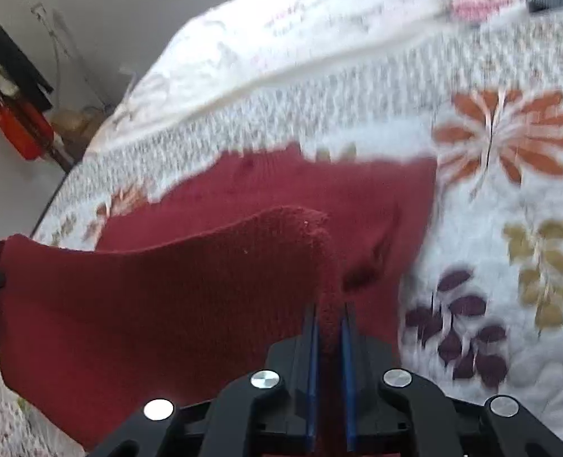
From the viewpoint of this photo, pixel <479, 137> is 28.0 centimeters away.
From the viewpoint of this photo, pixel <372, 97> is 43.2 centimeters away.
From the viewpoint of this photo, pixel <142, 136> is 78.2 centimeters away.
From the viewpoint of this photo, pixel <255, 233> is 15.8 centimeters away.
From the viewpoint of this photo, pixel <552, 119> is 23.9 centimeters away.
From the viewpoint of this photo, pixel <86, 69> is 230.0 centimeters away.
